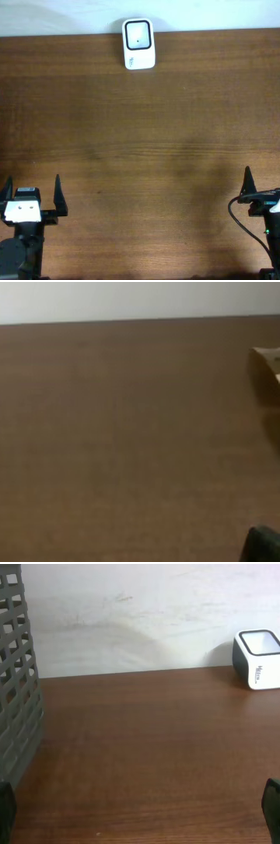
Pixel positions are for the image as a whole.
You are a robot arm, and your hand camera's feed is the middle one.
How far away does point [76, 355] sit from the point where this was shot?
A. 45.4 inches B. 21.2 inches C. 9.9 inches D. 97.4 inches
B.
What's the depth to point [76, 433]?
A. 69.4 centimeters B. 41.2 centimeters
B.
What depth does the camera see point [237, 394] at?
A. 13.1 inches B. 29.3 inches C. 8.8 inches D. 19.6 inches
D.
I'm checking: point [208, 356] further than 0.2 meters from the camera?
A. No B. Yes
B.
